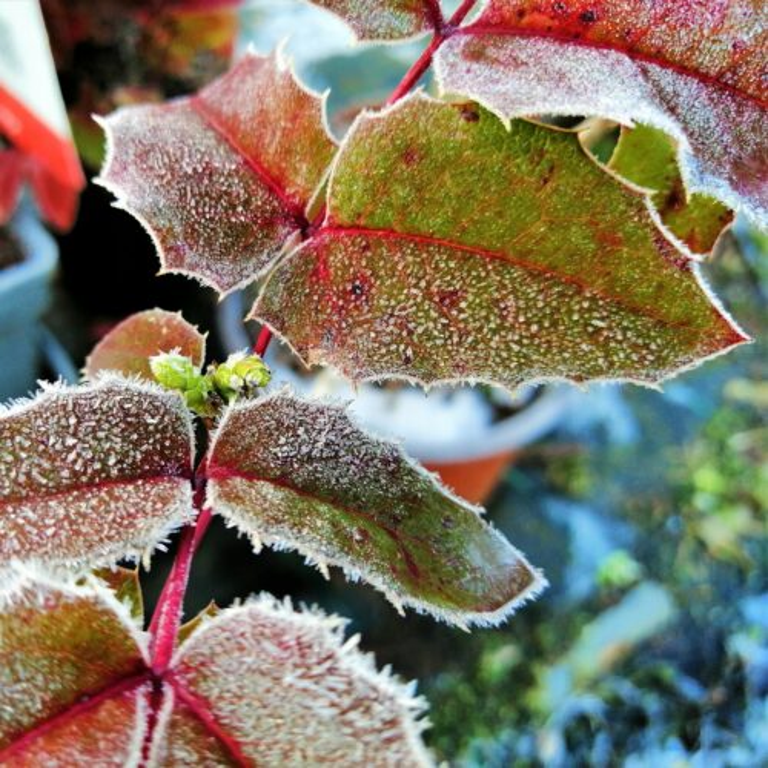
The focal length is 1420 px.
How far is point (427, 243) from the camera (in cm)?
18.6
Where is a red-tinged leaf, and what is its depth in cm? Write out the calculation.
Location: (487, 261)
Opposite edges: (312, 238), (741, 335)
Span in pixels = sqrt((741 - 312)**2 + (335 - 238)**2) = 440 px
True span ~ 5.7 cm
Distance = focal length * true span / span in pixels = 1420 * 5.7 / 440 = 18.4 cm
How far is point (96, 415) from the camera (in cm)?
17.9
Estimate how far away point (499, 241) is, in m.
0.18
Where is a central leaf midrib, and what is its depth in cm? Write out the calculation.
Location: (510, 261)
Opposite edges: (323, 228), (698, 329)
Span in pixels = sqrt((698 - 323)**2 + (329 - 228)**2) = 388 px
True span ~ 5.2 cm
Distance = focal length * true span / span in pixels = 1420 * 5.2 / 388 = 19.0 cm
